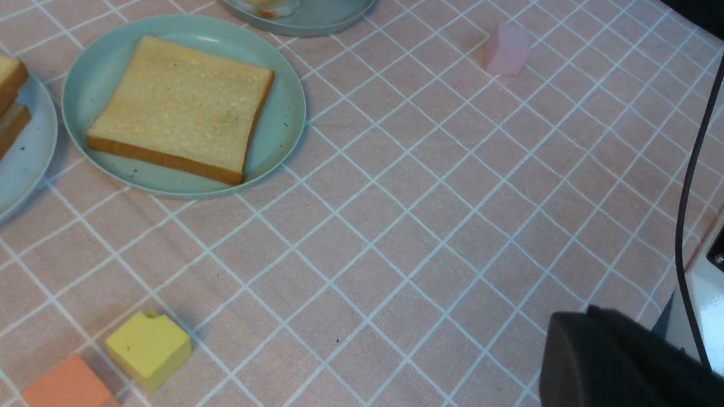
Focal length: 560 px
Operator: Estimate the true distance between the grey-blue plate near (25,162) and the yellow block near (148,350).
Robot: 19.2 cm.
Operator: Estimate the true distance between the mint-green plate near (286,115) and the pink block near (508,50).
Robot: 26.3 cm.
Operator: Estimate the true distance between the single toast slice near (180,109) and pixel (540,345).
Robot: 36.3 cm.
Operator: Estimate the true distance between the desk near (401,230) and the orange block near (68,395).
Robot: 28.8 cm.
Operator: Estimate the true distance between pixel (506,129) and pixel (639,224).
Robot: 16.9 cm.
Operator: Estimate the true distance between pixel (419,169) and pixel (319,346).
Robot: 21.6 cm.
